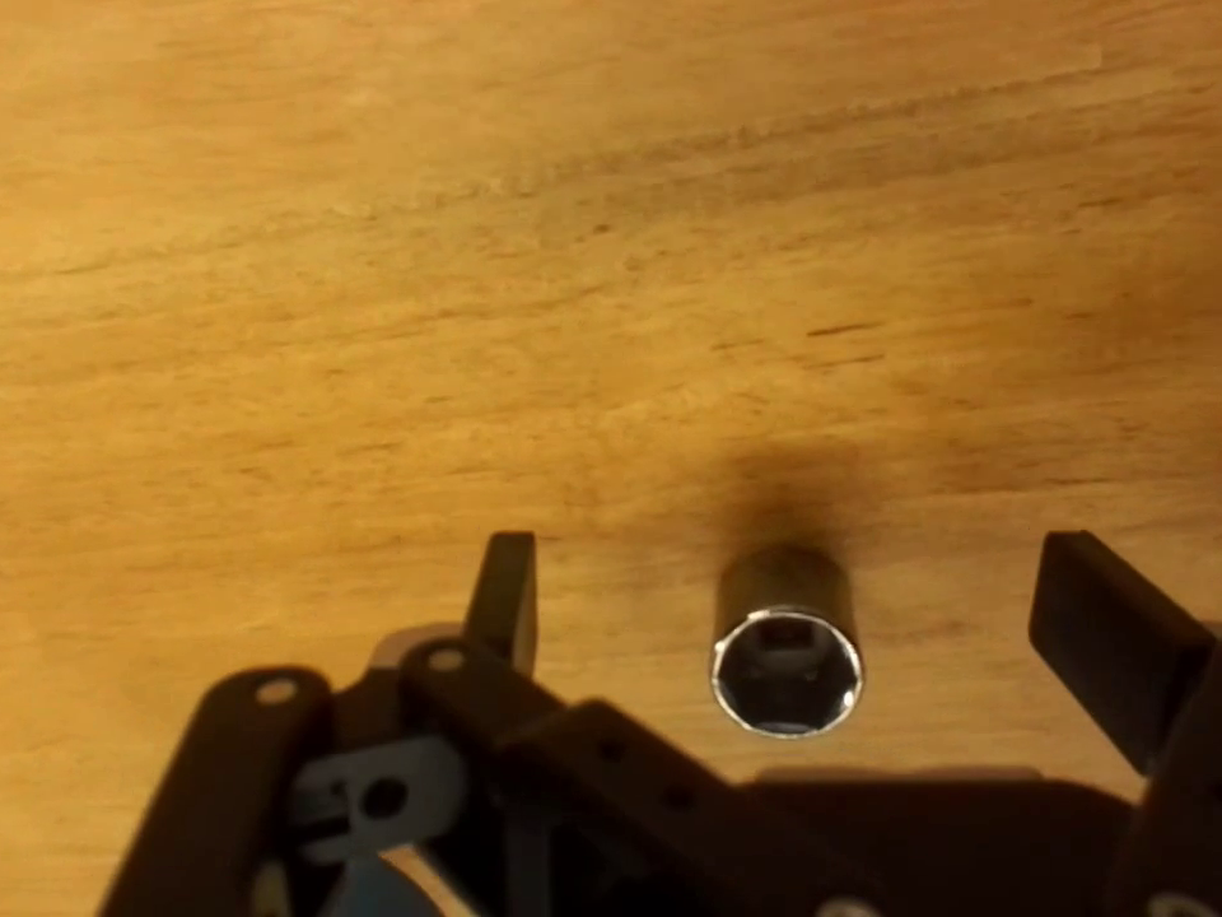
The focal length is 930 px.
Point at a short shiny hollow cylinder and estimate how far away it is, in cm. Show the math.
Pixel: (787, 669)
Edges: (787, 547), (787, 738)
Span in pixels = 738 - 547 = 191 px
Actual span ≈ 3.7 cm
Depth = focal length × actual span / span in pixels = 930 × 3.7 / 191 = 18.0 cm
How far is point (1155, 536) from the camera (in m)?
0.176
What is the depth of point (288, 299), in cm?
18.5
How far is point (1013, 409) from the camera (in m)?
0.172
